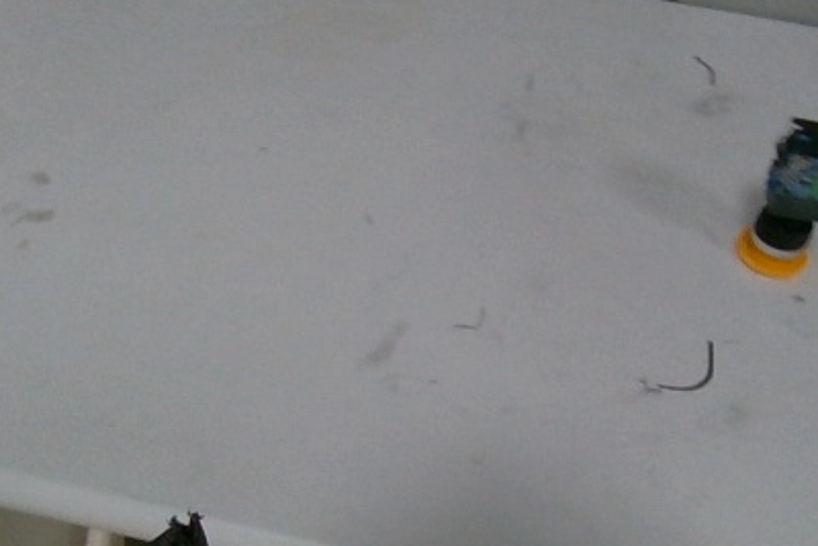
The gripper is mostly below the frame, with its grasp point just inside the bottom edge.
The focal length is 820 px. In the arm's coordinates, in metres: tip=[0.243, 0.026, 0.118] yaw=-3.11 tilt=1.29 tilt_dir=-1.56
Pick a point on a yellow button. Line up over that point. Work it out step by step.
Yellow button: at (794, 205)
Where the gripper would land: below the image
Error right in the image ≈ 0.169 m
Error up in the image ≈ 0.278 m
Image right, in the arm's axes = (cos(yaw), sin(yaw)) = (cos(-3.11), sin(-3.11)) = (-1.000, -0.032)
Image up, in the arm's axes = (-sin(yaw), cos(yaw)) = (0.032, -1.000)
Move = error right * image right + error up * image up = 0.169 * (-1.000, -0.032) + 0.278 * (0.032, -1.000) = (-0.160, -0.283) m
New position = tip + move = (0.243, 0.026) + (-0.160, -0.283) = (0.083, -0.257) m
Distance to move = sqrt((-0.160)^2 + (-0.283)^2) = 0.325 m
Already lined up (within 0.02 m)? 0.325 >= 0.02, so no
